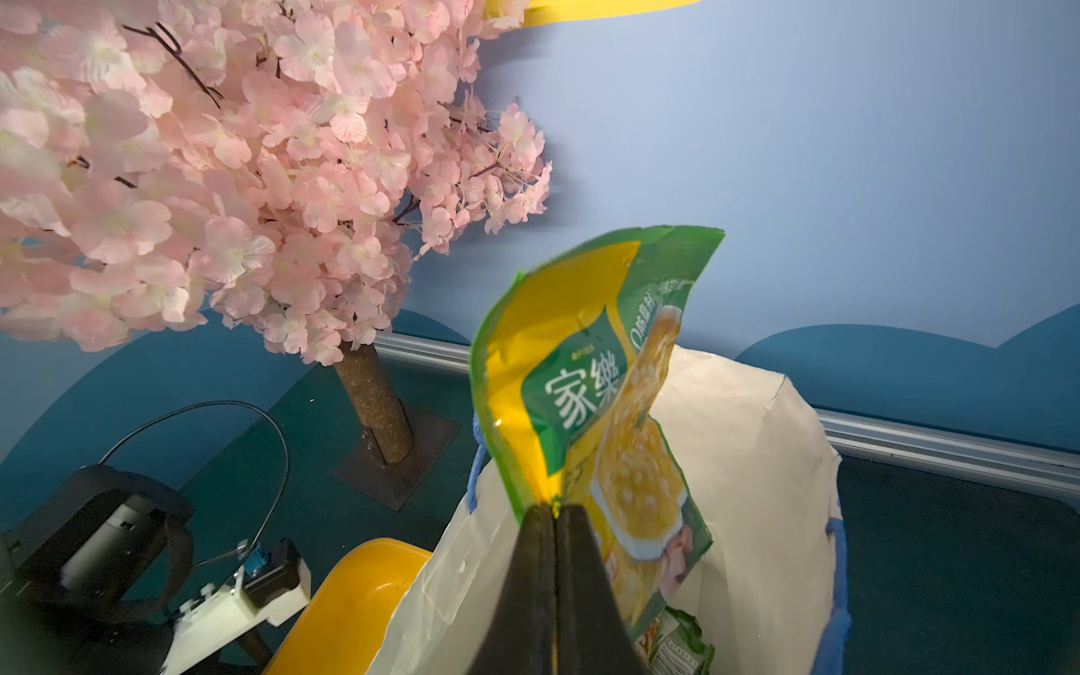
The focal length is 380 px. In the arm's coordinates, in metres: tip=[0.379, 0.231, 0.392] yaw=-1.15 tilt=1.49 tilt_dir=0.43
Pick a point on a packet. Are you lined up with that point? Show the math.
Packet: pixel (564, 355)
Spot straight below the gripper: (541, 539)
Gap right in the image: about 0.011 m
Gap up in the image: about 0.019 m
Image right, in the arm's axes = (cos(yaw), sin(yaw)) = (cos(-1.15), sin(-1.15)) = (0.408, -0.913)
Image up, in the arm's axes = (-sin(yaw), cos(yaw)) = (0.913, 0.408)
Move = gap right * image right + gap up * image up = 0.011 * (0.408, -0.913) + 0.019 * (0.913, 0.408) = (0.022, -0.002) m
New position = tip + move = (0.379, 0.231) + (0.022, -0.002) = (0.401, 0.229) m
Distance to move = sqrt(0.022^2 + (-0.002)^2) = 0.022 m
Lined up (within 0.02 m)? 0.022 >= 0.02, so no
